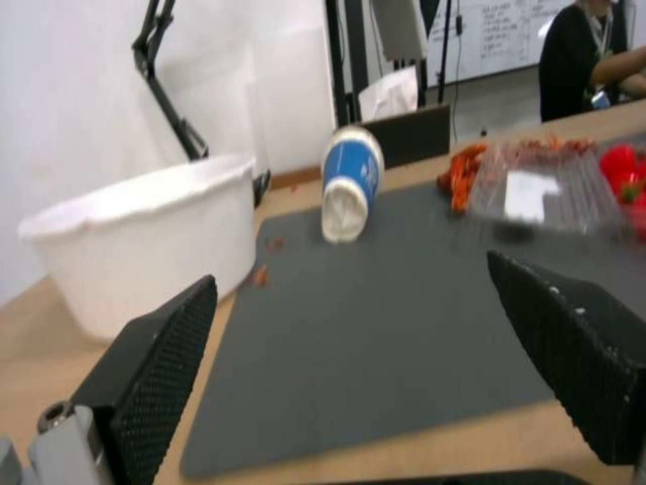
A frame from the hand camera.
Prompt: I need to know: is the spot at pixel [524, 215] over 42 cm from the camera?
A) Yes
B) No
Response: B

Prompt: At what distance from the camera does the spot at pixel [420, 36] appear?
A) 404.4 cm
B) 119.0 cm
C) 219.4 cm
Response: B

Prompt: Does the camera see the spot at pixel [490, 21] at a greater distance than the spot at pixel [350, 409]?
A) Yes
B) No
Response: A

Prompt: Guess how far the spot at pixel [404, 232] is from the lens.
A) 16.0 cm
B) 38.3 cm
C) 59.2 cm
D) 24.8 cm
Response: B

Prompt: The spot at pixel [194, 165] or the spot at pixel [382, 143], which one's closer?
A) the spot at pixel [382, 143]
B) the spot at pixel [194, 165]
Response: B

